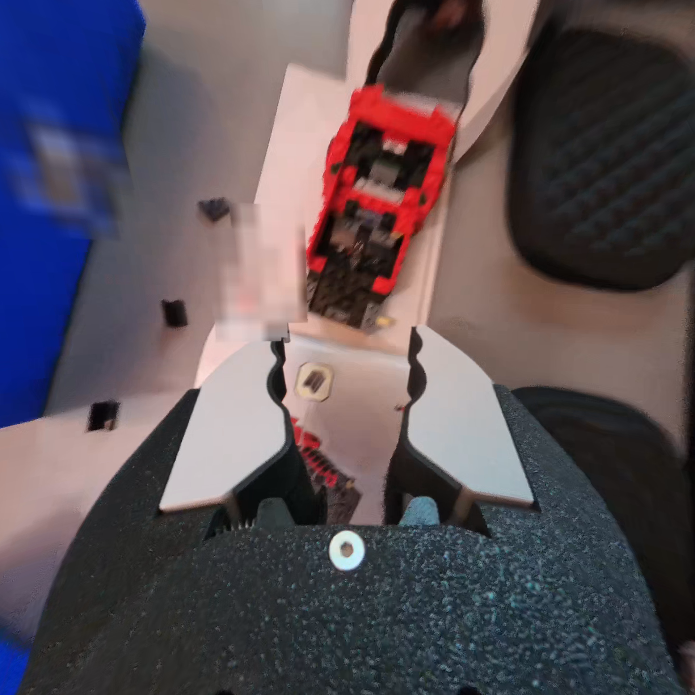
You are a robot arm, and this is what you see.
I need to know if the spot at pixel (231, 379) is closer than 5.5 cm to the camera. Return a boolean.
Answer:
false
Where along the depth axis is the spot at pixel (477, 7), counting from the camera? Use a full sentence.
Answer:
From the viewpoint of this photo, the spot at pixel (477, 7) is 19.2 cm away.
how about the spot at pixel (264, 451), is it farther than 18 cm from the camera
Return a boolean.
Answer:
false
What's the depth to the spot at pixel (604, 210)? Use a full sentence.
Answer:
The camera sees the spot at pixel (604, 210) at a depth of 18.8 cm.
Let me know whether the spot at pixel (135, 333) is farther from the camera than 9 cm. Return a boolean.
Answer:
true
